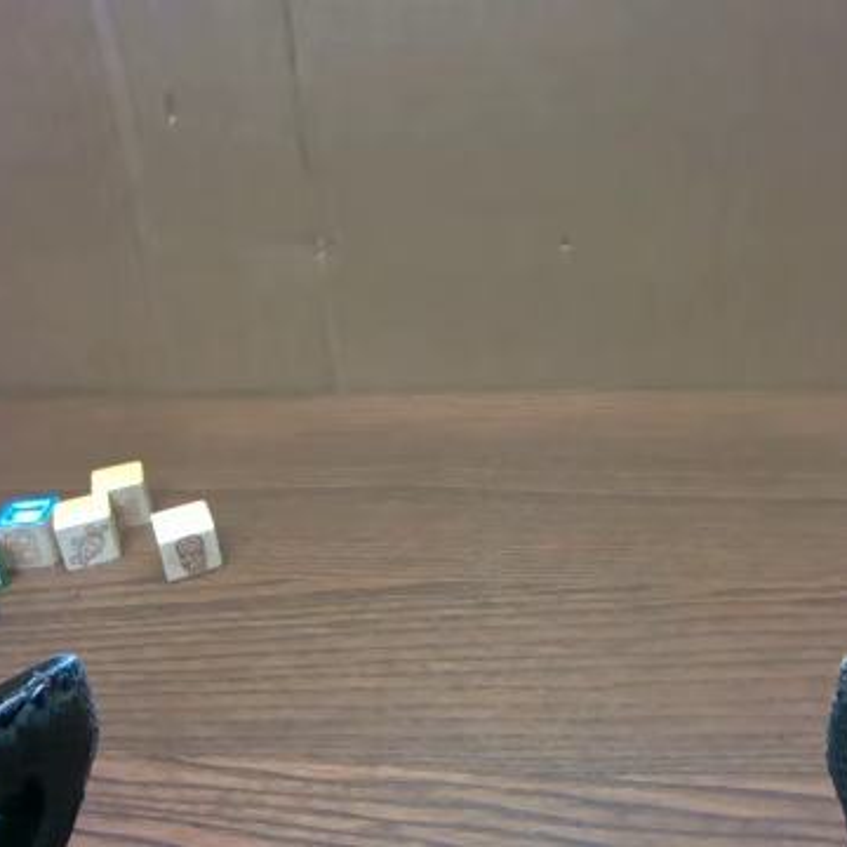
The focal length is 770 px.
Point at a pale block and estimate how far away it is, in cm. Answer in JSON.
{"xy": [83, 516], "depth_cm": 43.4}
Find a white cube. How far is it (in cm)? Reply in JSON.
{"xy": [184, 525], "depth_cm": 42.2}
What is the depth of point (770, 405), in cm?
58.5
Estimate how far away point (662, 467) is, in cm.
50.9
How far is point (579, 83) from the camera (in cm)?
53.1
